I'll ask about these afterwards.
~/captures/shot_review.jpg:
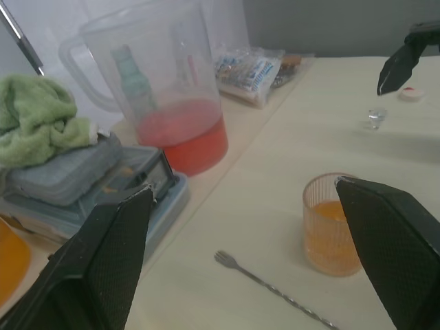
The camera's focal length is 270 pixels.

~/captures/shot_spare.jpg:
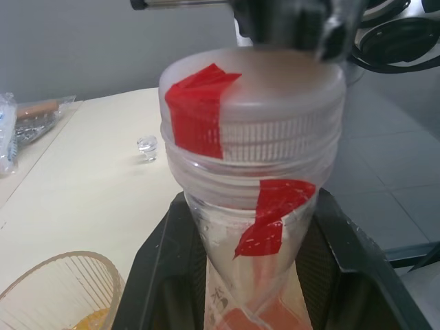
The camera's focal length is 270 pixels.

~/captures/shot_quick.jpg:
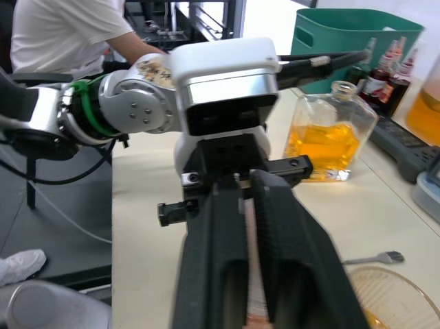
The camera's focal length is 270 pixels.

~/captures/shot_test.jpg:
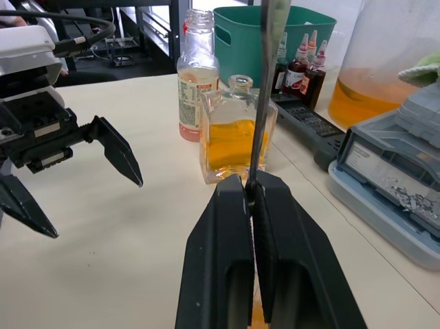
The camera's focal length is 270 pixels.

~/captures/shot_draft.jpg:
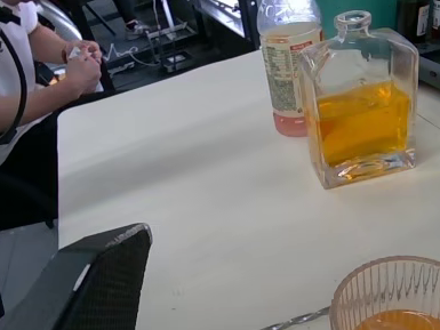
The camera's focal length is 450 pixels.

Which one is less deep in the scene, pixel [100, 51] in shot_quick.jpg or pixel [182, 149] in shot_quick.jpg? pixel [182, 149] in shot_quick.jpg
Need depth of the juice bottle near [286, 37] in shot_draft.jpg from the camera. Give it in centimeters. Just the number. 44
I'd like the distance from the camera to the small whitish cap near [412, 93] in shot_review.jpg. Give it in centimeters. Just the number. 51
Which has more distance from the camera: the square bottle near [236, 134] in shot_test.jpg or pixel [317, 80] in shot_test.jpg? pixel [317, 80] in shot_test.jpg
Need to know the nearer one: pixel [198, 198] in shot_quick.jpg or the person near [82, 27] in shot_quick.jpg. pixel [198, 198] in shot_quick.jpg
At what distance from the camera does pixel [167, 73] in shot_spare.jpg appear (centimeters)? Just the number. 7
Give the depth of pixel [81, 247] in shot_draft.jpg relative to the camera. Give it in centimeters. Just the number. 8
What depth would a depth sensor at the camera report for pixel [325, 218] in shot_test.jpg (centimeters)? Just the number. 35
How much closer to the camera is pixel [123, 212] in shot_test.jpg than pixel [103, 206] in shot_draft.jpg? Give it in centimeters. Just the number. 13
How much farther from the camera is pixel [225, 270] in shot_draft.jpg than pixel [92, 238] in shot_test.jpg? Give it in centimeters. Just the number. 5
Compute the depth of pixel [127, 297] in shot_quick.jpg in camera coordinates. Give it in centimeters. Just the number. 26
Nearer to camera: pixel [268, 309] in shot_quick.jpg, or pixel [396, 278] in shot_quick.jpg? pixel [268, 309] in shot_quick.jpg
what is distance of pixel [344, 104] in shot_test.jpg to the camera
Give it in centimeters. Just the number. 51
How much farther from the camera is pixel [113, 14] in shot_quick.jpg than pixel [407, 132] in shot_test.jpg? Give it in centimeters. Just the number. 47
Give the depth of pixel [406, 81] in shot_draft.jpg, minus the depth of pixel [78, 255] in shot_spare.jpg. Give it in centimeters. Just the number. 21
